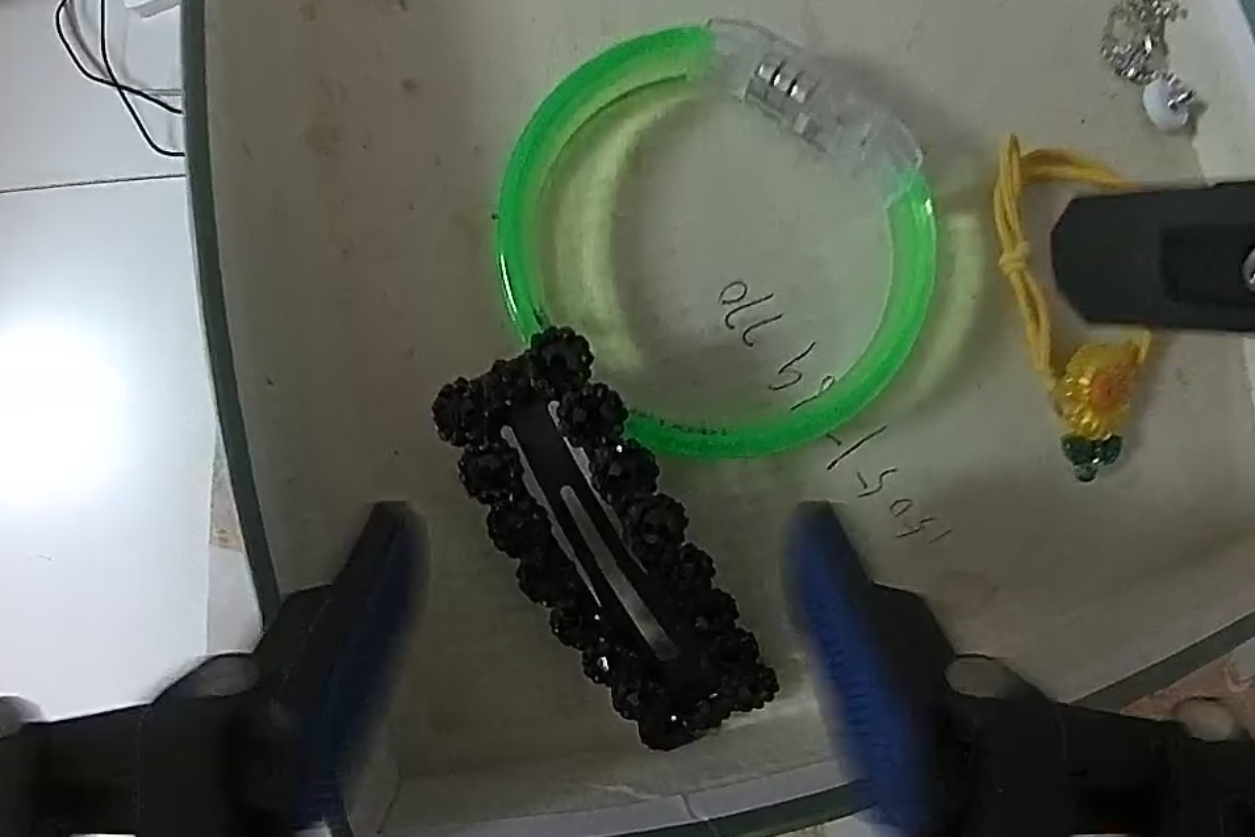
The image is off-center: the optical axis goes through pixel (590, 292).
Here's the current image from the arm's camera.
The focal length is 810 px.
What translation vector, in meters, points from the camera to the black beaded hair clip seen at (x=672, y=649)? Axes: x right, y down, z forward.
(0.012, 0.059, 0.133)
